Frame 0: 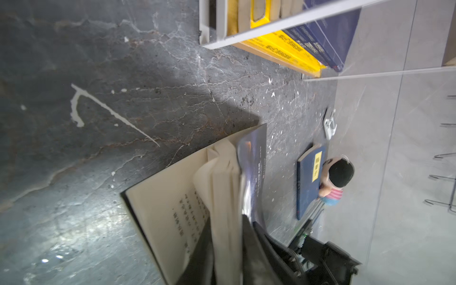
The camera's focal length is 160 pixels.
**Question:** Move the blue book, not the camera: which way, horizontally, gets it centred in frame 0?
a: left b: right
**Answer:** a

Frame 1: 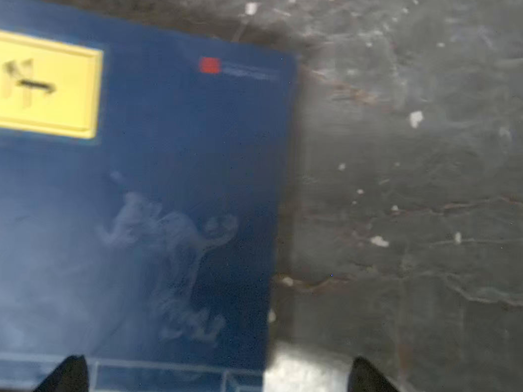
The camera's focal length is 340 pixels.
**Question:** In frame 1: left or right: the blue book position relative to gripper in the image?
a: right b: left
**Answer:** b

